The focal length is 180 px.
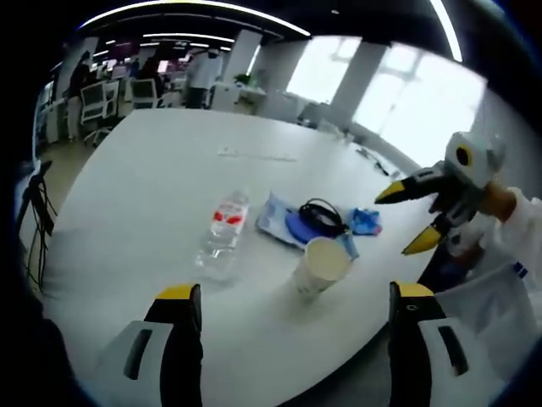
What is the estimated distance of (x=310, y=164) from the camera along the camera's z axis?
27.23 inches

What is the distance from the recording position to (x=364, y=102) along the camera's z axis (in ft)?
7.971

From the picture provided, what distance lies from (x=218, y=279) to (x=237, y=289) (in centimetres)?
3.1

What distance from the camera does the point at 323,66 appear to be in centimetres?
299.2

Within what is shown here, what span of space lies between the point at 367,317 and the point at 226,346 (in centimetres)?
23.9

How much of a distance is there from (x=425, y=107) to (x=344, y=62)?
6.278ft

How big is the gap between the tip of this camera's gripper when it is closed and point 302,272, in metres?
0.113

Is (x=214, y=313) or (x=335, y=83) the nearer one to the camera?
(x=214, y=313)

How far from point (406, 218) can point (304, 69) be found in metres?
4.435

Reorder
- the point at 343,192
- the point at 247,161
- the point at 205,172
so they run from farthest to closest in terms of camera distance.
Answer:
the point at 343,192 > the point at 247,161 > the point at 205,172

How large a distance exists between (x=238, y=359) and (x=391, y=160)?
2745mm

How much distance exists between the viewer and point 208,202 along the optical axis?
0.341 meters

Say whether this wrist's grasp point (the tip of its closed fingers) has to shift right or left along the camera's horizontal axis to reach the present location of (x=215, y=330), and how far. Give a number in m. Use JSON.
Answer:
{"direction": "left", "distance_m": 0.088}

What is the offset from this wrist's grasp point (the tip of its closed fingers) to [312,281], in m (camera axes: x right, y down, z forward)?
(0.035, 0.046, 0.098)

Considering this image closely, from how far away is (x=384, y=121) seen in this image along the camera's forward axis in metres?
2.228

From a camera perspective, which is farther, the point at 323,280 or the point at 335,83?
the point at 335,83

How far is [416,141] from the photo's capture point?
1884 mm

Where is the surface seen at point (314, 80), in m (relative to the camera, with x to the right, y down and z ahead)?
(0.602, -2.864, 3.266)

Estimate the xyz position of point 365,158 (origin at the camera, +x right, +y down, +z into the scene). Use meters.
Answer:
(0.591, -0.377, 1.242)

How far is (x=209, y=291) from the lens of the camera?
213 millimetres

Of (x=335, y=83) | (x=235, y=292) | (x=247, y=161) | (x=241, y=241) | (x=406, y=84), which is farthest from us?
(x=335, y=83)

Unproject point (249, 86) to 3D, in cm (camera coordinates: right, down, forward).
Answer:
(-76.1, -240.6, 290.6)

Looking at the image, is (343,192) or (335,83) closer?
(343,192)

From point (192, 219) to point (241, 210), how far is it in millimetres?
102

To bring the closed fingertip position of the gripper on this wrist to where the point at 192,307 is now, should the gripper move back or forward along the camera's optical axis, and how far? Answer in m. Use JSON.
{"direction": "back", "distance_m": 0.048}

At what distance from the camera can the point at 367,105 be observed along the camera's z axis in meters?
2.413

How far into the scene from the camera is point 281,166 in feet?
1.896
